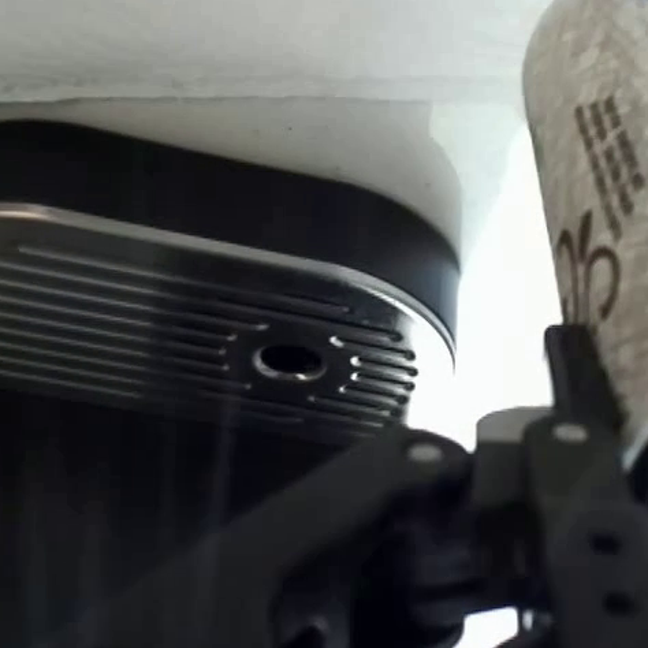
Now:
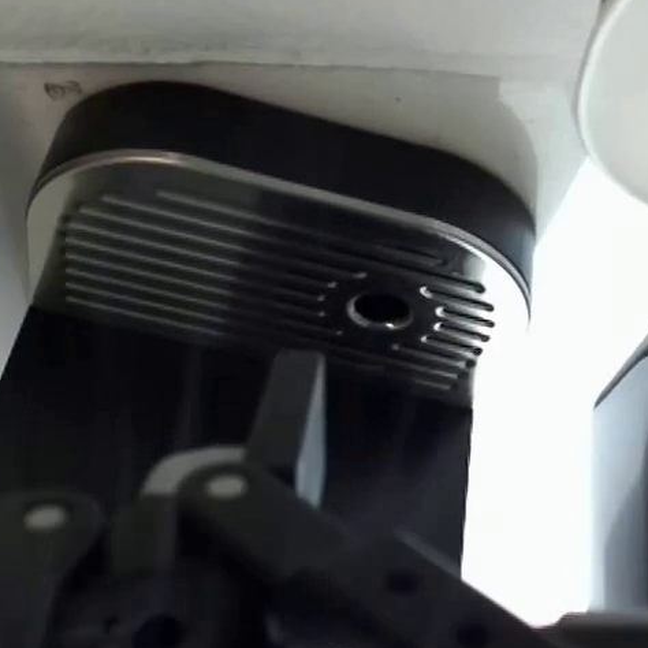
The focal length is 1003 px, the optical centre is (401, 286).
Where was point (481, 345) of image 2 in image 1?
[406, 393]
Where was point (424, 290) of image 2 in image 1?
[335, 339]
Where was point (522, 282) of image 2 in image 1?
[444, 328]
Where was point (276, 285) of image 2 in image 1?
[173, 339]
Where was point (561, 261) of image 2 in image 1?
[491, 295]
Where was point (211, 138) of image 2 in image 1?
[80, 185]
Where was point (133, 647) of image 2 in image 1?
on the gripper
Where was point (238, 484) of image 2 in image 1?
on the gripper
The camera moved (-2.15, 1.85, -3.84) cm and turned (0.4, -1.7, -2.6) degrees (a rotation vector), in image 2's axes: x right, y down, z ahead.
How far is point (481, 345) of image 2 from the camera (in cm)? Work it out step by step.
In image 1: (406, 393)
Lens distortion: small
Corrected for the turn = (406, 393) rotated by (-0.4, 1.7, 2.6) degrees = (431, 401)
Disparity in y = 401 − 345 = 56 px
Pixels from centre = 401 − 286 = 115 px
Depth = (focal length × move down − pixels from centre × move ahead) / disparity = (1003 × 1.85 − 115 × (-3.84)) / 56 = (1855.55 − (-441.6)) / 56 = 2297.15 / 56 = 41.0 cm
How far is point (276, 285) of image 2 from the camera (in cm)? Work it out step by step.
In image 1: (173, 339)
Lens distortion: small
Corrected for the turn = (173, 339) rotated by (-0.4, 1.7, 2.6) degrees = (202, 336)
Disparity in x = 202 − 276 = -74 px
Pixels from centre = 202 − 401 = -199 px
Depth = (focal length × move right − pixels from centre × move ahead) / disparity = (1003 × (-2.15) − (-199) × (-3.84)) / (-74) = (-2156.45 − 764.16) / (-74) = -2920.61 / (-74) = 39.5 cm
